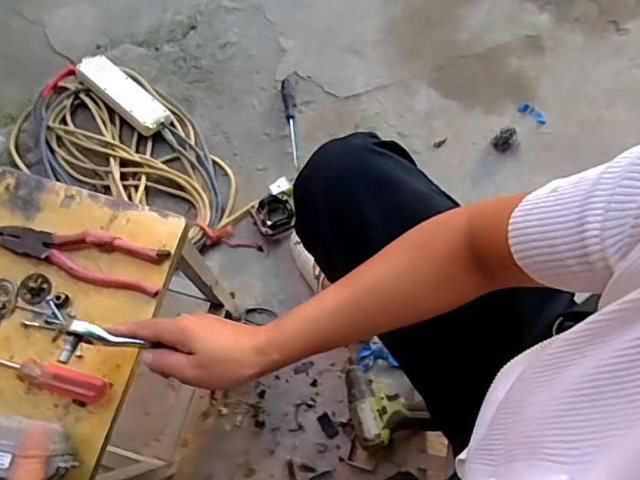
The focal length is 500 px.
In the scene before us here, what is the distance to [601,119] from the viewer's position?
108.1 centimetres

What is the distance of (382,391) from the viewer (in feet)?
3.002

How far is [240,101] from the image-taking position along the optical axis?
113.4 cm

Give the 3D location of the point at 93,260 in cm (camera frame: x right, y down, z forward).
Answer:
(-24.3, 2.2, 53.6)

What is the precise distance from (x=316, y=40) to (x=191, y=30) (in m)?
0.306

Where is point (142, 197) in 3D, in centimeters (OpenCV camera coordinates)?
(-36.4, -8.8, 102.7)

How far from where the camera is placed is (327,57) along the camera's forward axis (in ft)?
3.766

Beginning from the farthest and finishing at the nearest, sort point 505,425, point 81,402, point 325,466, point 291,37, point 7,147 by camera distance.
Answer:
point 291,37, point 7,147, point 325,466, point 81,402, point 505,425

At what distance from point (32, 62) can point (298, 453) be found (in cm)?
108.5

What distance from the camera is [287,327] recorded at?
43.9 cm

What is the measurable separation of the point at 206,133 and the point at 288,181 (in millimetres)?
218

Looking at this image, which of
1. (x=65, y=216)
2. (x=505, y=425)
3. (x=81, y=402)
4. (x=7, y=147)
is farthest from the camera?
(x=7, y=147)

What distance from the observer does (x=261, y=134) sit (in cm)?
110.7

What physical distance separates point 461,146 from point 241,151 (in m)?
0.472

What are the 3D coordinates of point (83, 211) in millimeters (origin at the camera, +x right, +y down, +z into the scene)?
(-264, -31, 558)

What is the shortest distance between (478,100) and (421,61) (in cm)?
15.5

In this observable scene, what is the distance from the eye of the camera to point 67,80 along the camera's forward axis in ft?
3.659

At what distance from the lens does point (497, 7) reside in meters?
1.219

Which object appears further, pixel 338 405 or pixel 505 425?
pixel 338 405

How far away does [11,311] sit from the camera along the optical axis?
518 millimetres

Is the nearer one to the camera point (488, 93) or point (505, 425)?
point (505, 425)

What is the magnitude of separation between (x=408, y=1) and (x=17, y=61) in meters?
0.951

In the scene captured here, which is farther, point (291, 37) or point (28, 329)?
point (291, 37)
